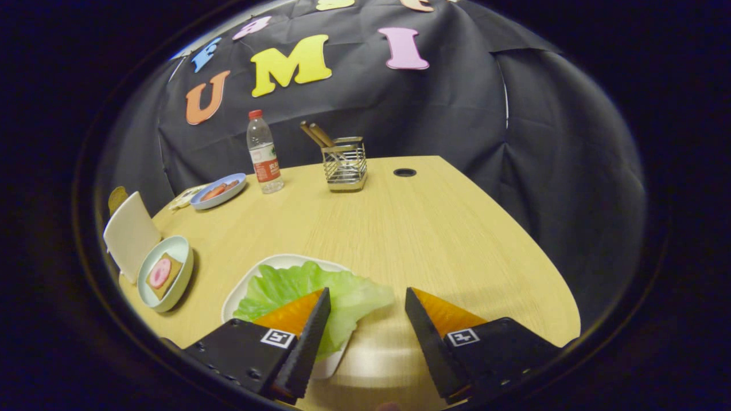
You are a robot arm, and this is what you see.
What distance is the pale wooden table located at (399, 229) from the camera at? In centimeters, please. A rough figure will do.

25 centimeters

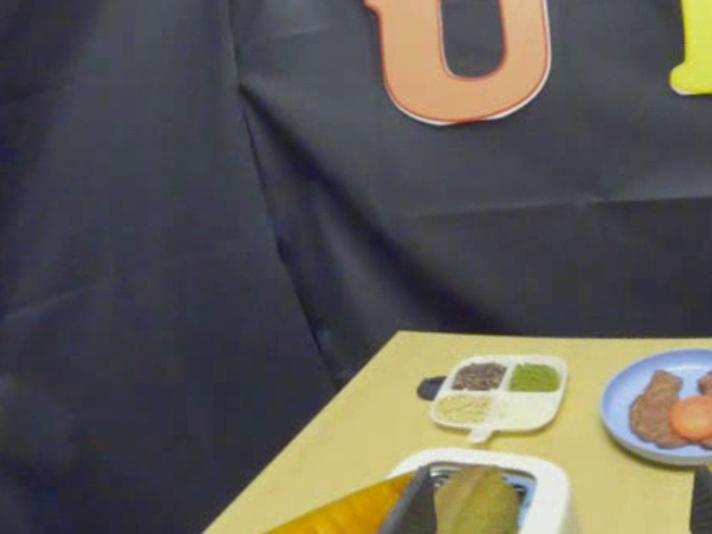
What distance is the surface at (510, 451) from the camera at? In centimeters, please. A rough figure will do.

53 centimeters

